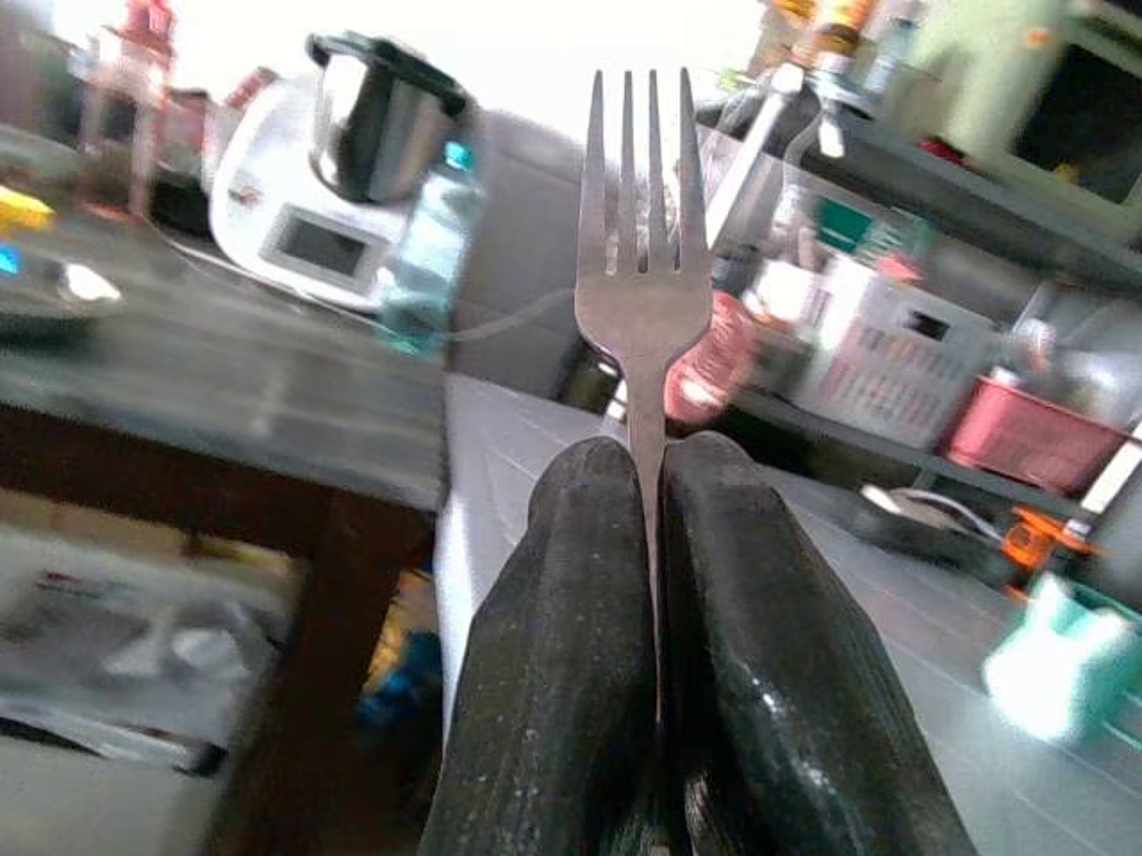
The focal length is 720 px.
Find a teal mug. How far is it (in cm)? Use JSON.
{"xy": [1064, 673], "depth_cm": 46.1}
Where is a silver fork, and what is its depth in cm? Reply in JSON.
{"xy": [639, 316], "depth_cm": 11.7}
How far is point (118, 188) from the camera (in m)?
0.894
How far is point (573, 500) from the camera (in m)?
0.076
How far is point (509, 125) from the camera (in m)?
1.095
